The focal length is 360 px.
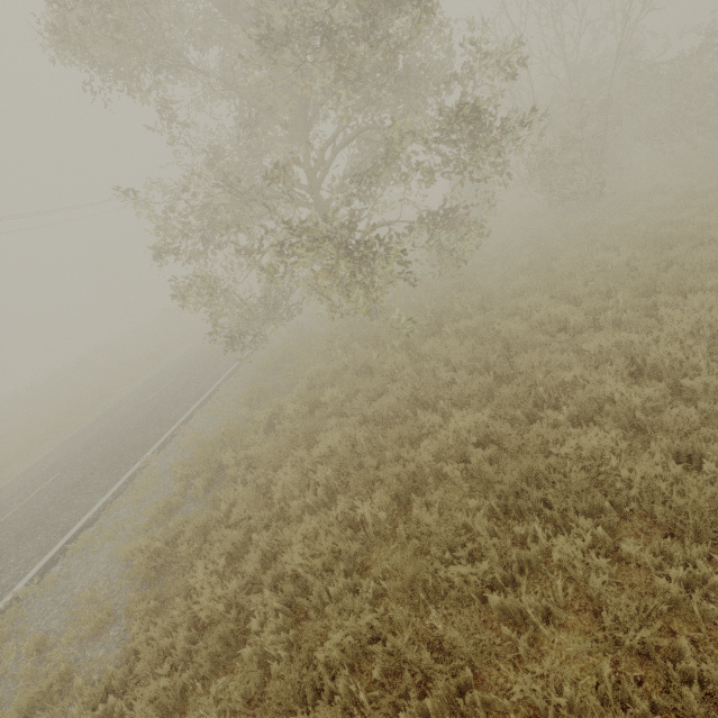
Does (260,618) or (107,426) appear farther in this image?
(107,426)

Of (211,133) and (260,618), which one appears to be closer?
(260,618)

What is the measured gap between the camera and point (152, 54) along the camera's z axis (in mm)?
8304

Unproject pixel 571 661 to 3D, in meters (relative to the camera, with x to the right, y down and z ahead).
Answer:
(1.87, 2.65, 3.16)

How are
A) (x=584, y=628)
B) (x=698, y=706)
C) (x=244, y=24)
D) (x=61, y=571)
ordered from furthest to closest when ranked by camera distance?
1. (x=244, y=24)
2. (x=61, y=571)
3. (x=584, y=628)
4. (x=698, y=706)

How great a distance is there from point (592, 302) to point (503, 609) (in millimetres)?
6720

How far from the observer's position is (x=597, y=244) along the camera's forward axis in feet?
35.6

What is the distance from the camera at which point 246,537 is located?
19.1 feet

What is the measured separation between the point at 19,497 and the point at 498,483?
13.5 m

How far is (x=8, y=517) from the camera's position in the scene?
380 inches

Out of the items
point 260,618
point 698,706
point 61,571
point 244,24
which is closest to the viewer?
point 698,706

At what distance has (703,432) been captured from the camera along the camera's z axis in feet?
14.1

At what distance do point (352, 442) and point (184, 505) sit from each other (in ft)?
12.3

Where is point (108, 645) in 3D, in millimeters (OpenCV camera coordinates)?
(-3540, 4051, 5094)

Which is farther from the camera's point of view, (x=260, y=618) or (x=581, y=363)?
(x=581, y=363)

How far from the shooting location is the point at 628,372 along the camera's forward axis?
19.5 ft

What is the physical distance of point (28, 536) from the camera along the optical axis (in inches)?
329

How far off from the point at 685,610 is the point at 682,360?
3.80 metres

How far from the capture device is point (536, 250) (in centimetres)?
1309

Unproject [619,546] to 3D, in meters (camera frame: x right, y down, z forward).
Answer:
(2.79, 2.01, 3.85)

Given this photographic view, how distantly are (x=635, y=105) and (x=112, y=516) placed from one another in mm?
25034

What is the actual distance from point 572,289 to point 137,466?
1217cm

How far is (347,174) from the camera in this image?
37.8ft
